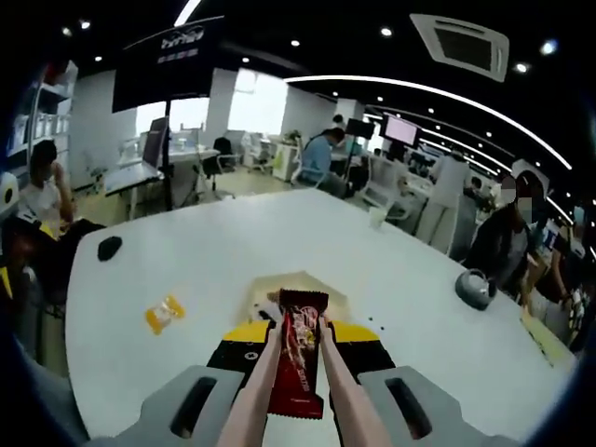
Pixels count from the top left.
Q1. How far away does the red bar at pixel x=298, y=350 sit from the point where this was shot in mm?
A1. About 104 millimeters from the camera.

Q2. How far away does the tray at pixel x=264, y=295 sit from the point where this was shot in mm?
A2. About 370 millimeters from the camera.

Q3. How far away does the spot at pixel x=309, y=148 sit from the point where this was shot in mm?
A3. About 2232 millimeters from the camera.

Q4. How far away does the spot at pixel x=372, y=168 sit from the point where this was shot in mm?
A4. About 2040 millimeters from the camera.

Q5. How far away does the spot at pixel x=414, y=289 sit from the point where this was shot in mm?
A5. About 472 millimeters from the camera.

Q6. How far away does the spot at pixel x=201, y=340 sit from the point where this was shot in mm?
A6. About 257 millimeters from the camera.

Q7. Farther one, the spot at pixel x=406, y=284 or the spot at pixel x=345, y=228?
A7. My answer is the spot at pixel x=345, y=228.

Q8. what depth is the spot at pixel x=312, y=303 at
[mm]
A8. Close to 138 millimeters.

